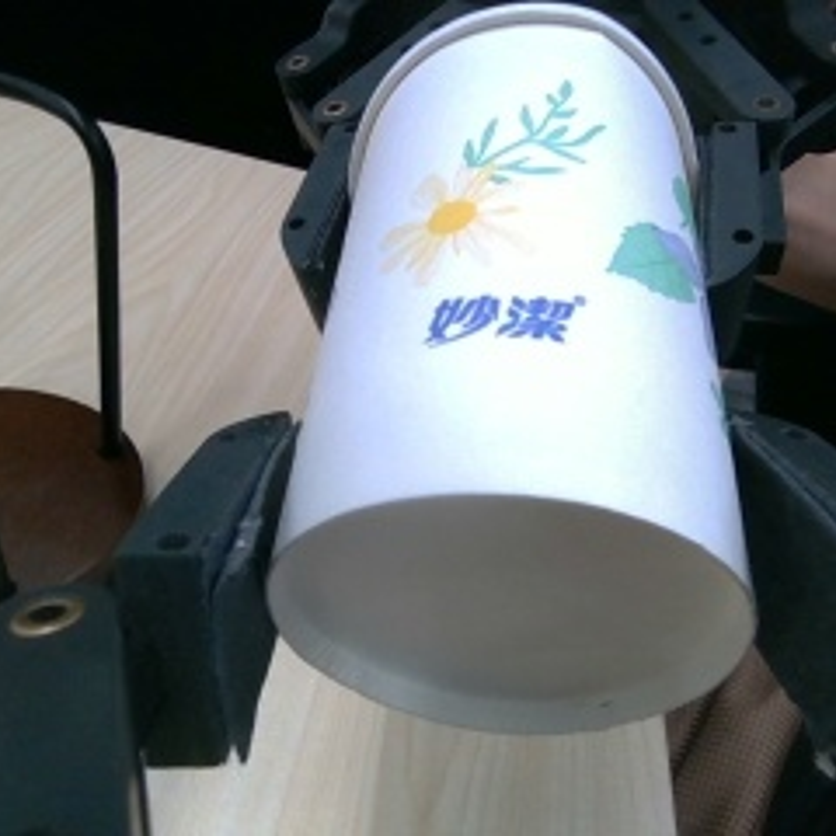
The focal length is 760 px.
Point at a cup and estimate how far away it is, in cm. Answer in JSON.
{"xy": [513, 433], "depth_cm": 7.3}
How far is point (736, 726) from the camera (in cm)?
29.3
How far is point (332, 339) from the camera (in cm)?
9.8
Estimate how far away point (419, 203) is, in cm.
10.1
